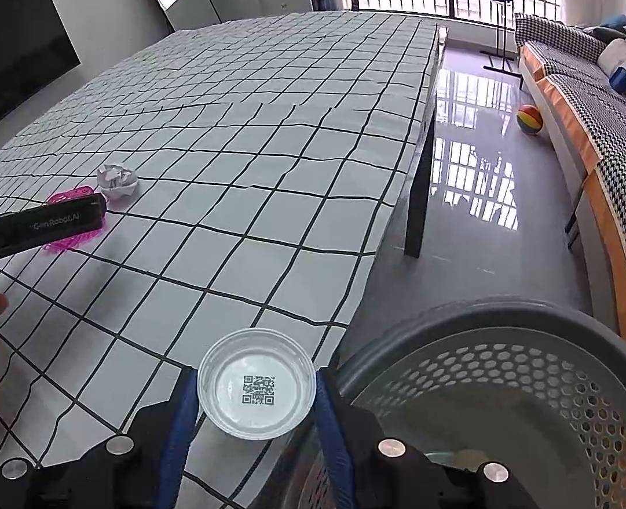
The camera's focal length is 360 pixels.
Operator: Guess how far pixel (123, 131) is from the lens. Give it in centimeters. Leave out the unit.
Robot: 39.7
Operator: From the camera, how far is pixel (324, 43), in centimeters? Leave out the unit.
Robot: 53.5
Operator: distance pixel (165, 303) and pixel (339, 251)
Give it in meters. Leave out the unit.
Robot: 0.107
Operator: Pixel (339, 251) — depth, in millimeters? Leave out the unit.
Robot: 206
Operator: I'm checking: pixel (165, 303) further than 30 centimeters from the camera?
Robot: Nope
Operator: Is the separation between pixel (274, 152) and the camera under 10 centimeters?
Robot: Nope
